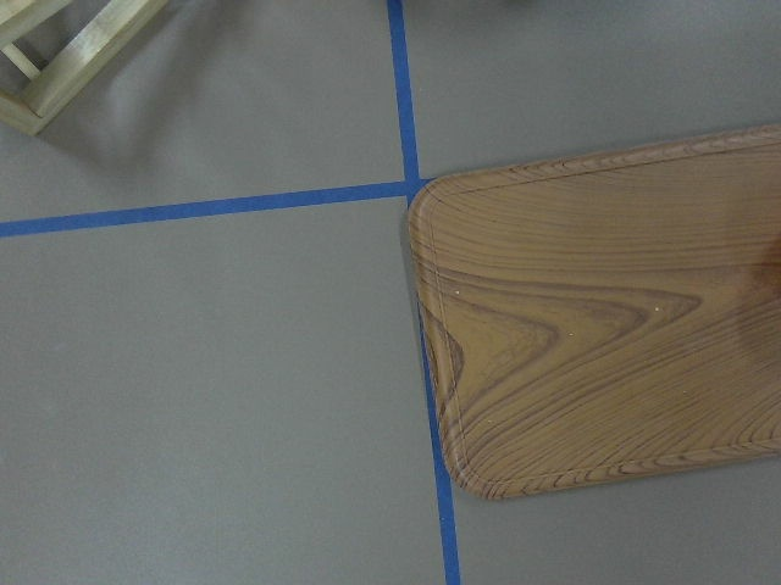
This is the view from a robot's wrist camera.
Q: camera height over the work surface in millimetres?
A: The camera is at 387 millimeters.
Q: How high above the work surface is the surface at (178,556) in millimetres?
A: Its height is 0 millimeters.
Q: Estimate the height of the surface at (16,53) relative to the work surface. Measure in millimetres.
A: It's 17 millimeters up.
